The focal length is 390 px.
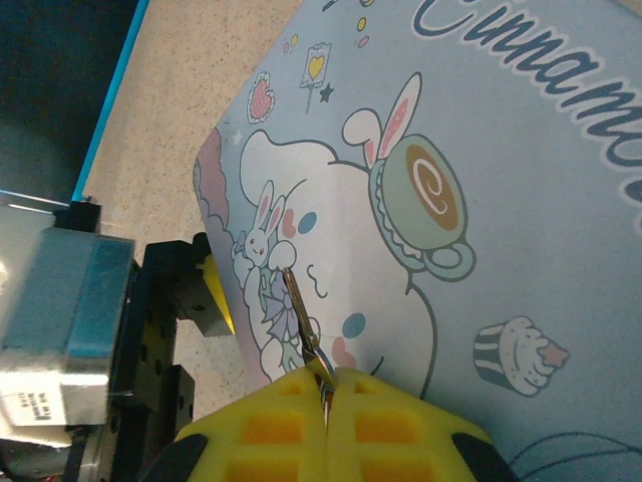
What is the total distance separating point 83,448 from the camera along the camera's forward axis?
0.125m

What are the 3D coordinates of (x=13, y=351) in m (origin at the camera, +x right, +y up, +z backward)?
(-0.067, -0.023, -0.084)

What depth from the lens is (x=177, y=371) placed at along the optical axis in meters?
0.183

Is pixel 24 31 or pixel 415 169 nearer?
pixel 415 169

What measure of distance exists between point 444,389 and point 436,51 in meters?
0.081

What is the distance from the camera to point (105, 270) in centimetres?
10.2

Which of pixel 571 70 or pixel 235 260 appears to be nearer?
pixel 571 70

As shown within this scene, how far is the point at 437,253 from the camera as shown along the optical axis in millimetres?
90

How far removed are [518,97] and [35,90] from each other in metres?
0.636

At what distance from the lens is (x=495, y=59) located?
0.286 ft

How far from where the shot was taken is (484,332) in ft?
0.262

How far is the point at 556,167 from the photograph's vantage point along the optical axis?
7.6 cm

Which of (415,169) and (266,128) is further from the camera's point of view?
(266,128)

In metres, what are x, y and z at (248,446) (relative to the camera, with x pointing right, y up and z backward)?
(-0.012, -0.032, -0.061)

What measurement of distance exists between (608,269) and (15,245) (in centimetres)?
12.7

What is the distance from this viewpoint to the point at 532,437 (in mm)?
67
